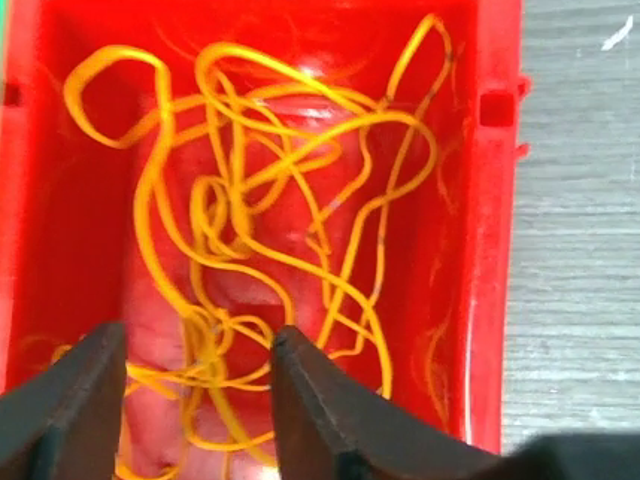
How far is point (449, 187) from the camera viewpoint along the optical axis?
15.5 centimetres

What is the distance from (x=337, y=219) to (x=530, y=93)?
0.074m

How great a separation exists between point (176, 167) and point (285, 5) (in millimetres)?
84

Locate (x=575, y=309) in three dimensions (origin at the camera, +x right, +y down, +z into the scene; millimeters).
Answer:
(78, 22, 217)

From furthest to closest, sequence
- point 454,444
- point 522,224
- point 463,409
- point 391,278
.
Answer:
point 522,224
point 391,278
point 463,409
point 454,444

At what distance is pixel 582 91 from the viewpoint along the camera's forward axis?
223 millimetres

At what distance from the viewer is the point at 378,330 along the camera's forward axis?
19.1 cm

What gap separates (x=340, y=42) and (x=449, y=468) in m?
0.119

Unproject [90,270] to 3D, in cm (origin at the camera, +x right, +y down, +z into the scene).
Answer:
(-6.9, 0.9, 18.5)

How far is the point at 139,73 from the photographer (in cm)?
19.0

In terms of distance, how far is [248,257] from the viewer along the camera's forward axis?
8.34 inches

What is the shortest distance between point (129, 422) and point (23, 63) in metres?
0.125

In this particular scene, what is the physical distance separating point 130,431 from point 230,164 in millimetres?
97

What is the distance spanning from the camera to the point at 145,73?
19.1cm

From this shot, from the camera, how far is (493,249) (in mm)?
142

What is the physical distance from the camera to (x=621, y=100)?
0.728 feet

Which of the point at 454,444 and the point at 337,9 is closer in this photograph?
the point at 454,444

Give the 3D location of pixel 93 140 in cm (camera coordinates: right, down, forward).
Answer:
(-6.6, -2.9, 18.1)

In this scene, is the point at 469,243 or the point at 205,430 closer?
the point at 469,243

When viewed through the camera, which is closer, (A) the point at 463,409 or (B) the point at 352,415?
(B) the point at 352,415

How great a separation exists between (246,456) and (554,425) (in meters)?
0.097

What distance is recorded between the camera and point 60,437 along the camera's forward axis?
0.257 feet

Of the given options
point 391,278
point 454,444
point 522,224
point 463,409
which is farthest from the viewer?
point 522,224
